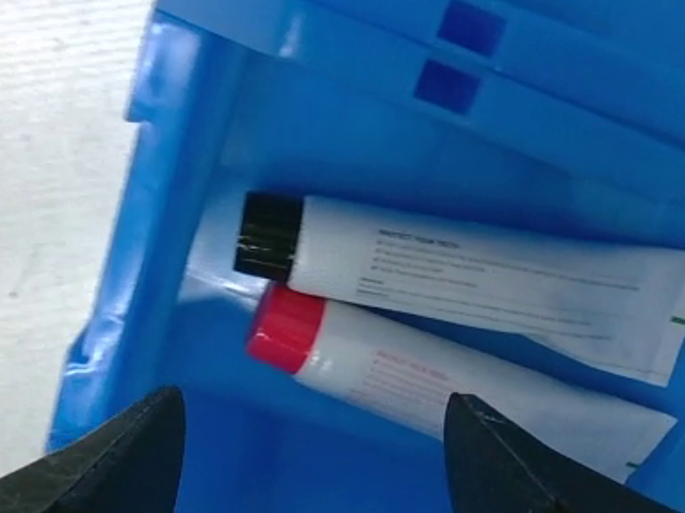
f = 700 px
Question: What's the depth to the surface at column 256, row 114 in cm?
Answer: 23.6 cm

Question: What's the distance from my viewpoint to the surface at column 272, row 217 in cm?
Answer: 22.1 cm

Question: For my depth test, please say which of the surface at column 206, row 47 and the surface at column 652, row 394 is the farther object.
Answer: The surface at column 652, row 394

Question: Pick the nearer of the surface at column 394, row 151 and the surface at column 165, row 434.
Answer: The surface at column 165, row 434

Question: distance camera the surface at column 38, row 290
Measure in cm.
Answer: 25.4 cm

Question: Next, the distance between the surface at column 206, row 47 and the surface at column 165, row 434. Measure in cm.
Answer: 10.3 cm

Question: Any idea how far the surface at column 38, row 290 is from the surface at column 256, row 114 in cm?
Answer: 10.4 cm

